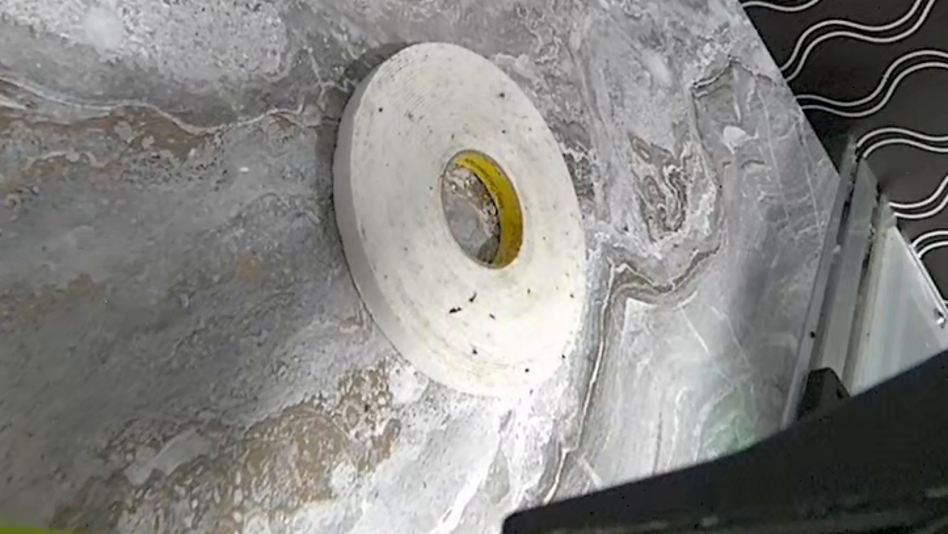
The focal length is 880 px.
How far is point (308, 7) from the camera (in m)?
0.303
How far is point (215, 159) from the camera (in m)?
0.260
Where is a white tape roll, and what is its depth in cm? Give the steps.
Location: (471, 318)
Opposite edges: (403, 49), (514, 391)
Size in pixels = √((514 − 403)² + (391 − 49)²) = 360 px
True size ≈ 11.8 cm
Distance from the camera = focal length × true size / size in pixels = 880 × 11.8 / 360 = 28.8 cm
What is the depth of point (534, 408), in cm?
32.0
